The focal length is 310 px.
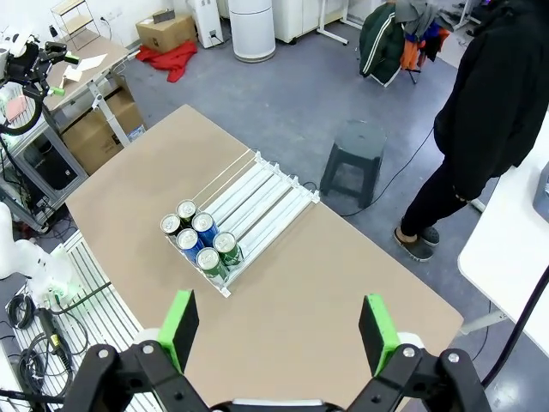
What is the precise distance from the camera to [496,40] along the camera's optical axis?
20.64 inches

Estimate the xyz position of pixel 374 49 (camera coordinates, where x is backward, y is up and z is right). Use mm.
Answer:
(-1992, 1236, 754)

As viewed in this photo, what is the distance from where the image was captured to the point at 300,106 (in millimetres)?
2304

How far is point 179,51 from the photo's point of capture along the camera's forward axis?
8.854ft

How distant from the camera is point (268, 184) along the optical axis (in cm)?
90.7

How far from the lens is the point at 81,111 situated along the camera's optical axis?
1884 mm

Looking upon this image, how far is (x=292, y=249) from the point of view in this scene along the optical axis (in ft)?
2.657

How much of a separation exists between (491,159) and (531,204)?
324 mm

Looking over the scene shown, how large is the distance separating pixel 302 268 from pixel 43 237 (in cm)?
206.5

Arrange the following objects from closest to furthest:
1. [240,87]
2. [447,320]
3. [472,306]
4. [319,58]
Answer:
[447,320], [472,306], [240,87], [319,58]

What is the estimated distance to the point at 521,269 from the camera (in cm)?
72.4

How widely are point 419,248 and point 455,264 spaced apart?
296 mm

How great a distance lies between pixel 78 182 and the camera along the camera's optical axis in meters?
1.848

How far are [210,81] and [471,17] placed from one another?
3.692m

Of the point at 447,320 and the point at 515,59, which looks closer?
the point at 515,59

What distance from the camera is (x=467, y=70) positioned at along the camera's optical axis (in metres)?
0.695

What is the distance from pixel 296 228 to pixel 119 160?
681 mm

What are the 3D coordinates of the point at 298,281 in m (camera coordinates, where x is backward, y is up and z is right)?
(-0.768, -0.169, 0.062)

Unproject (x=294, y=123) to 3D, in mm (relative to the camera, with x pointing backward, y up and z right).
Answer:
(-2225, 682, 158)

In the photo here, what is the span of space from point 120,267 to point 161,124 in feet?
1.815

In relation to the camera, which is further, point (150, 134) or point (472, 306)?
point (472, 306)

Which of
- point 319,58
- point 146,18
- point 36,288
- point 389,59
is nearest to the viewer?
point 36,288

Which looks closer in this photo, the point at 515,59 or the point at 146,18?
the point at 515,59
